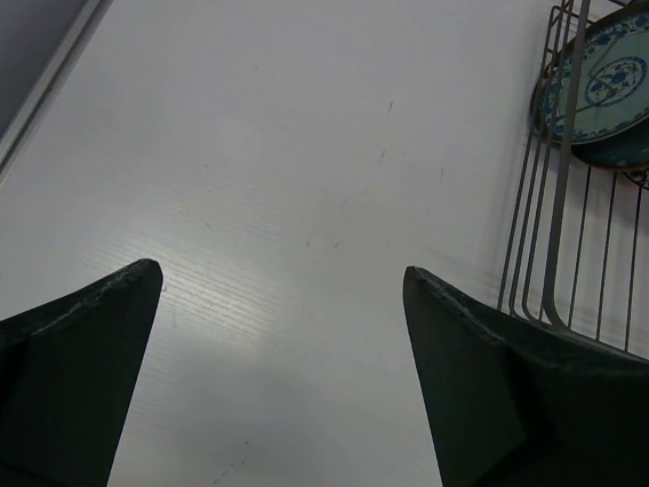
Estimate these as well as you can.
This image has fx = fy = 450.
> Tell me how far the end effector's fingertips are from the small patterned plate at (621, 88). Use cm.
~43.4 cm
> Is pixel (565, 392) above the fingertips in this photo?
no
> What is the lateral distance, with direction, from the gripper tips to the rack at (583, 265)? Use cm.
29.2 cm right
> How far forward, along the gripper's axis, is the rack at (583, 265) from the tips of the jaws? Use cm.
~17.2 cm
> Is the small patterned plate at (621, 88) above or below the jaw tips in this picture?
above
